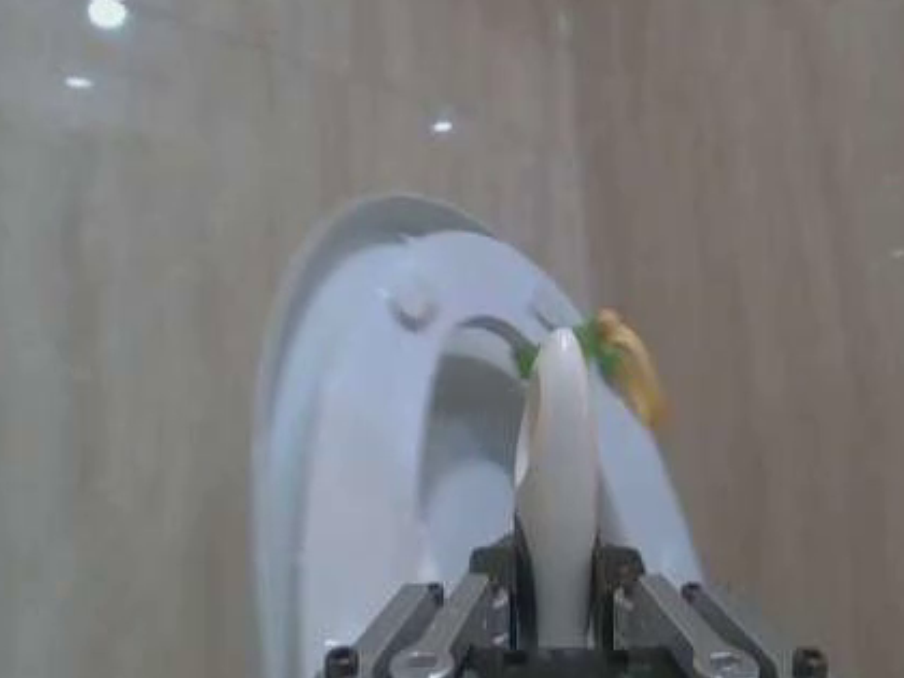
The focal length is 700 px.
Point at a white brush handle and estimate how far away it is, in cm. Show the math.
Location: (556, 448)
Edge pixels: (517, 488), (595, 488)
Apparent size = 595 − 517 = 78 px
Real size ≈ 2.1 cm
Distance = focal length × real size ÷ apparent size = 700 × 2.1 ÷ 78 = 18.8 cm
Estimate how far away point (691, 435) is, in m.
1.015
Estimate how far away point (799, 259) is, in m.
0.893
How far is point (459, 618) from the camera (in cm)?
15.2
